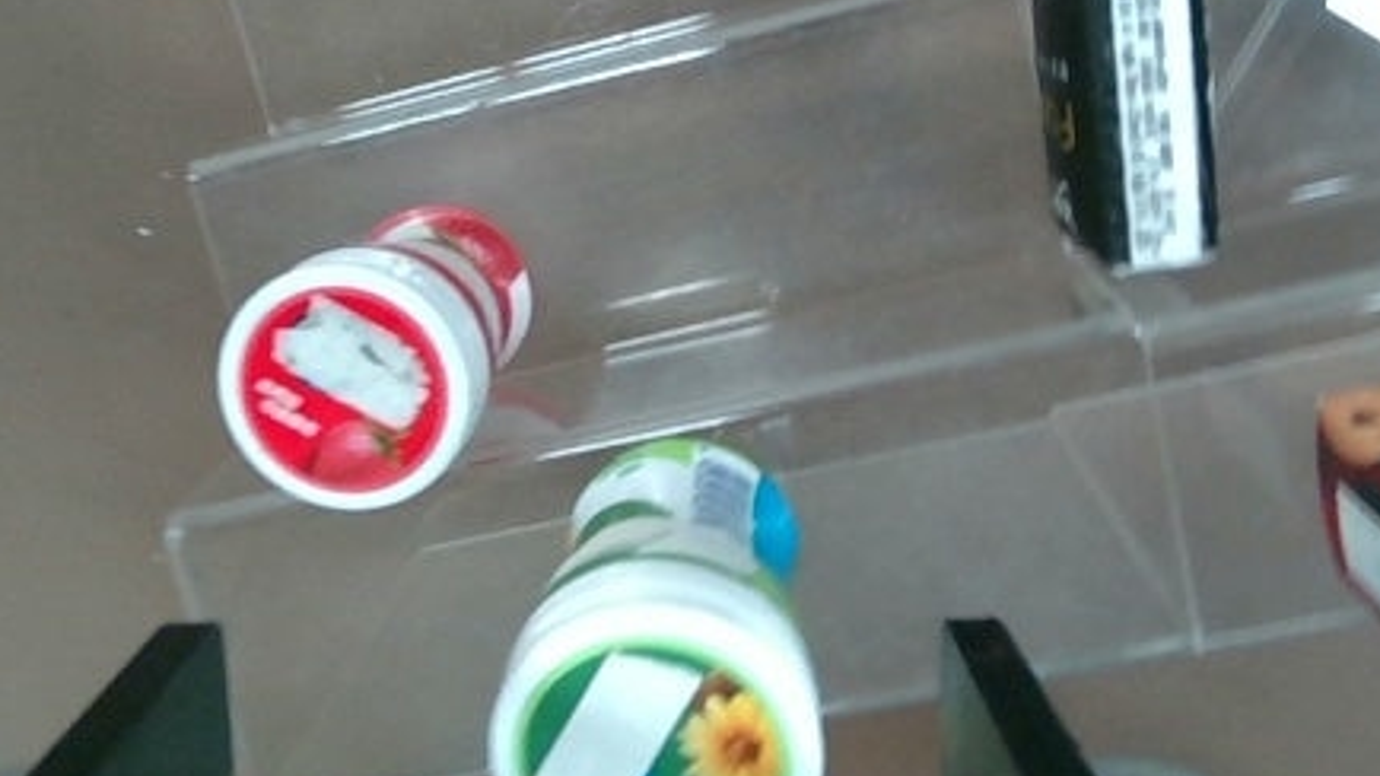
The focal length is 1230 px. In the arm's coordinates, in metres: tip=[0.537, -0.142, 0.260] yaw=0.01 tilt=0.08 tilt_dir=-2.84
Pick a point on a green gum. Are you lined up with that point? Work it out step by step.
Green gum: pixel (659, 717)
Where the gripper would land: (702, 248)
Gap right in the image ~ 0.005 m (measured in the arm's xy plane; from this camera angle, the point appears left of the landing spot)
Gap up in the image ~ -0.033 m
Image right, in the arm's axes = (cos(yaw), sin(yaw)) = (cos(0.01), sin(0.01)) = (1.000, 0.010)
Image up, in the arm's axes = (-sin(yaw), cos(yaw)) = (-0.010, 1.000)
Move = gap right * image right + gap up * image up = 0.005 * (1.000, 0.010) + (-0.033) * (-0.010, 1.000) = (0.005, -0.033) m
New position = tip + move = (0.537, -0.142) + (0.005, -0.033) = (0.542, -0.175) m
Length of the move = sqrt(0.005**2 + (-0.033)**2) = 0.033 m
Lined up (within 0.02 m)? 0.033 >= 0.02, so no
